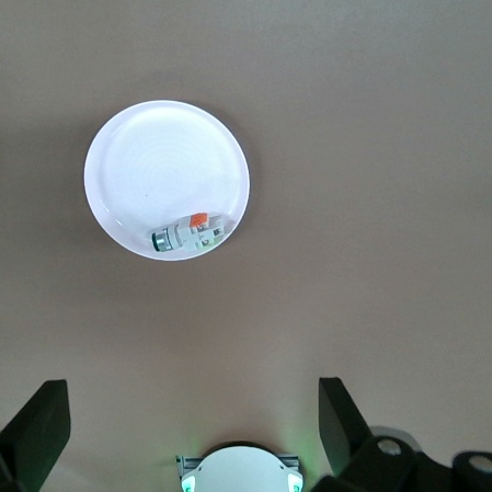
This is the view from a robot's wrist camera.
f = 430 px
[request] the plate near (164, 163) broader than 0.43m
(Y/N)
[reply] N
